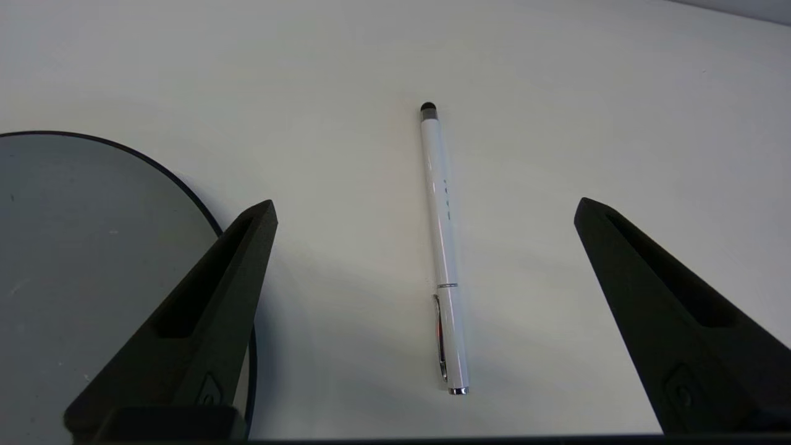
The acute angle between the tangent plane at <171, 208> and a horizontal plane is 28 degrees.
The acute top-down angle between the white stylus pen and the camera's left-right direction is 86 degrees.
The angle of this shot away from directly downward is 13 degrees.
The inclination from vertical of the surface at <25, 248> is 84 degrees.
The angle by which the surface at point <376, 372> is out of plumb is 90 degrees.
